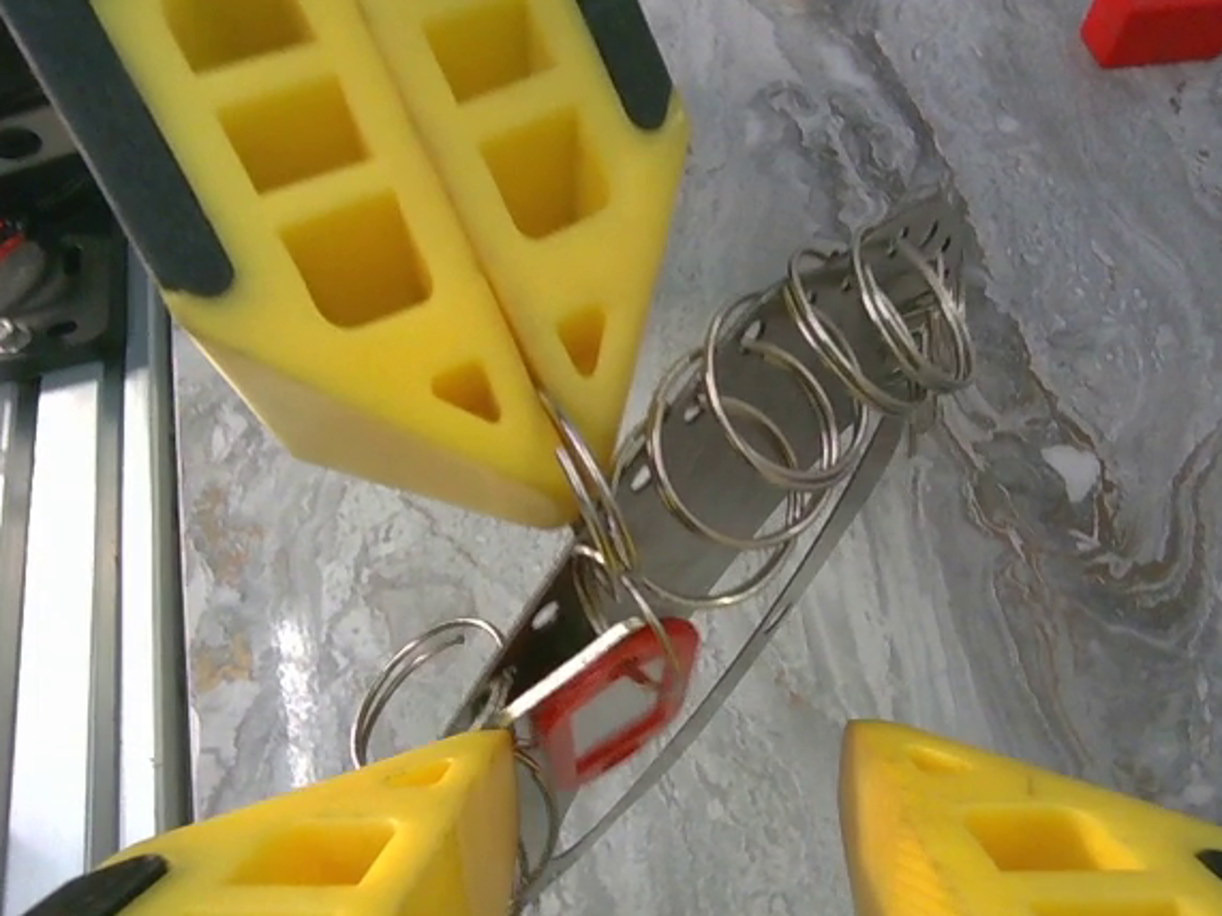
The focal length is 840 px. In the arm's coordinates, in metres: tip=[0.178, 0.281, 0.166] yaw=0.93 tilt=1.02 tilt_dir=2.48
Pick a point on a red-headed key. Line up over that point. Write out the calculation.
Red-headed key: at (602, 694)
Where the gripper would land: (669, 896)
Error right in the picture ≈ -0.009 m
Error up in the picture ≈ 0.010 m
Picture right, in the arm's axes = (cos(yaw), sin(yaw)) = (cos(0.93), sin(0.93)) = (0.598, 0.802)
Picture up, in the arm's axes = (-sin(yaw), cos(yaw)) = (-0.802, 0.598)
Move = error right × picture right + error up × picture up = -0.009 × (0.598, 0.802) + 0.010 × (-0.802, 0.598) = (-0.013, -0.001) m
Goal = tip + move = (0.178, 0.281) + (-0.013, -0.001) = (0.165, 0.280) m
Length of the move = √((-0.013)² + (-0.001)²) = 0.013 m
Lined up before moving (within 0.02 m)? 0.013 < 0.02, so yes
